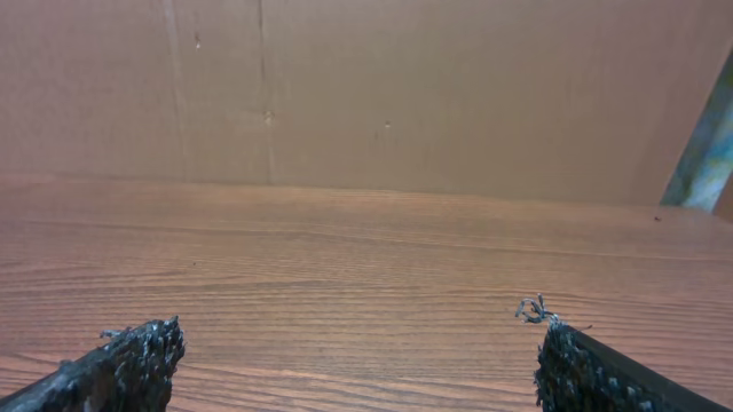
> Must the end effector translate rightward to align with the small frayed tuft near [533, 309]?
Yes
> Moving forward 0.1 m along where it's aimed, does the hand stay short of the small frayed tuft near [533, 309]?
Yes
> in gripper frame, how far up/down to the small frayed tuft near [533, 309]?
Down: 0.182 m
